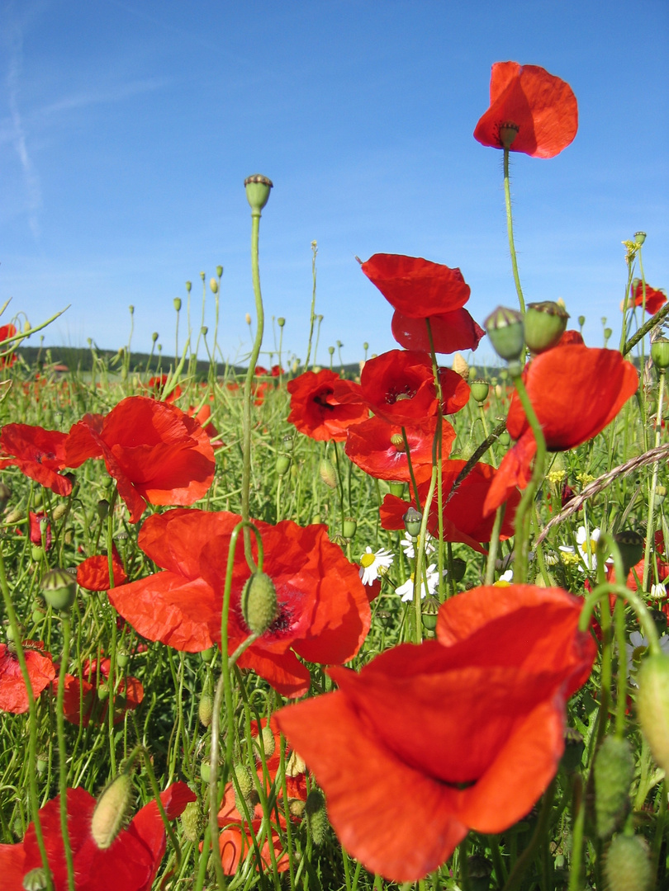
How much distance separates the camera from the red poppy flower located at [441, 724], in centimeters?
Roughly 19.6 cm.

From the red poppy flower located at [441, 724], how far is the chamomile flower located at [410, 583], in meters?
~0.320 m

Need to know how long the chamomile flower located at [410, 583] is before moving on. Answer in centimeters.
About 2.9 cm, I think.

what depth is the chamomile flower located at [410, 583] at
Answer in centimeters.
That's 51.5 cm.

